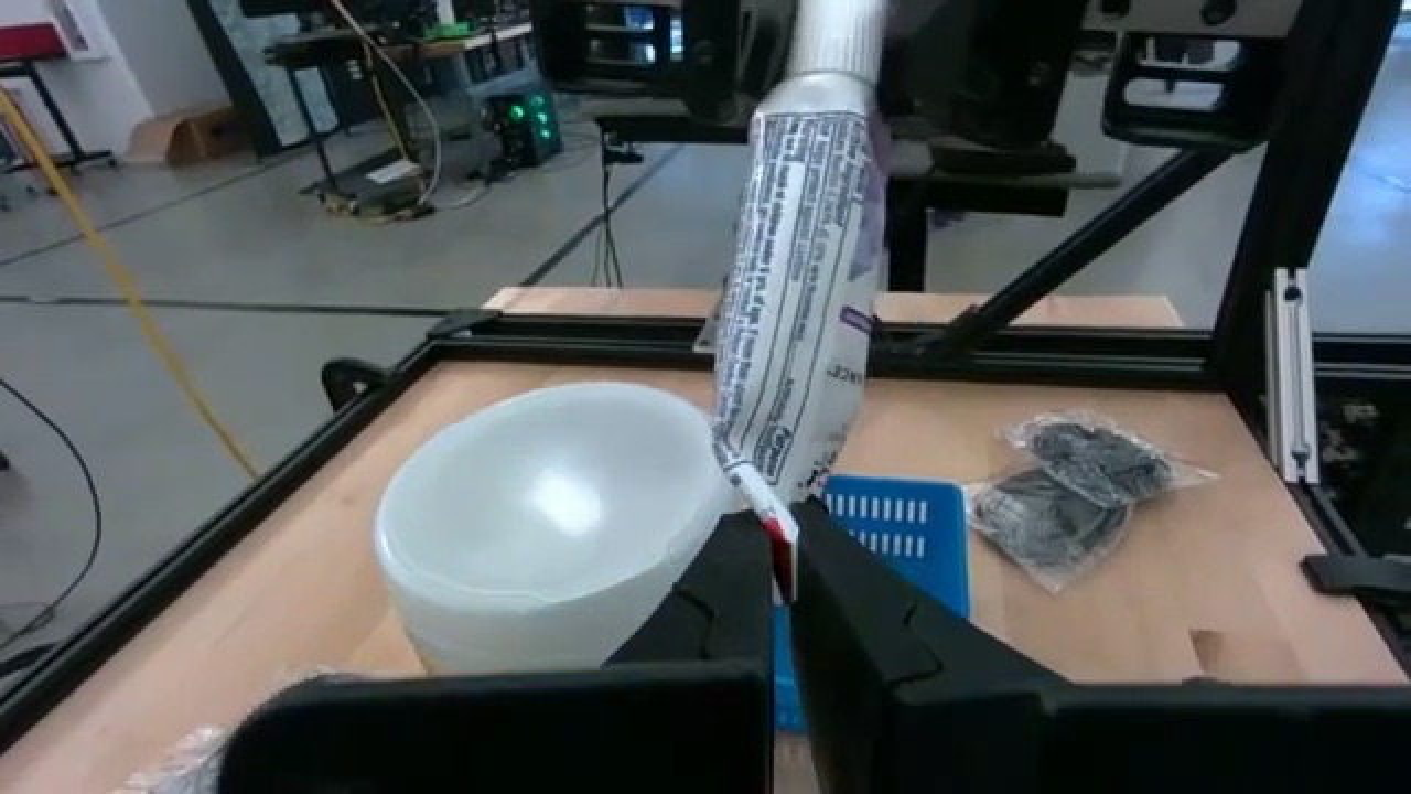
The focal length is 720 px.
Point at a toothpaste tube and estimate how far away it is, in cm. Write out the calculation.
Location: (796, 307)
Edge pixels: (729, 284), (871, 306)
Size in the image = √((871 - 729)² + (306 - 284)²) = 144 px
True size ≈ 2.2 cm
Depth = focal length × true size / size in the image = 720 × 2.2 / 144 = 11.0 cm
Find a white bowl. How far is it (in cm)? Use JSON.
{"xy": [552, 508], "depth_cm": 19.6}
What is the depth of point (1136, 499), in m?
0.458
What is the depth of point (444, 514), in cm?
19.7
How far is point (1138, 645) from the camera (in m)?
0.377
